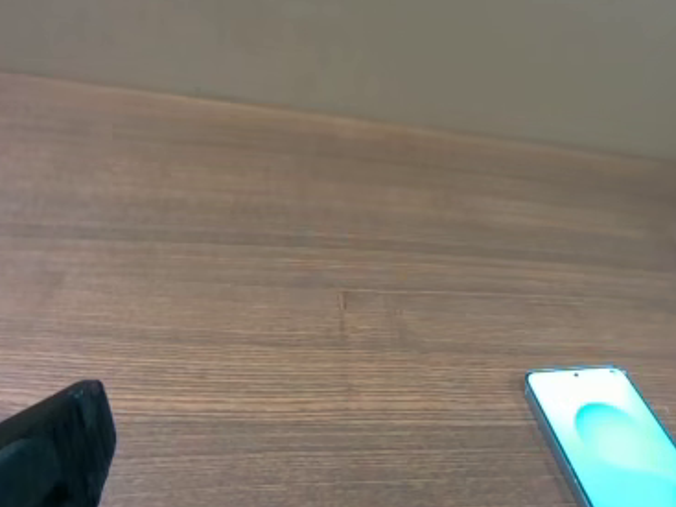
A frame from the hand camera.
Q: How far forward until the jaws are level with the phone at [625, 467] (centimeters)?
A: Roughly 14.1 cm.
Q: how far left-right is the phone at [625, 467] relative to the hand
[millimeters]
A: Right 111 mm.
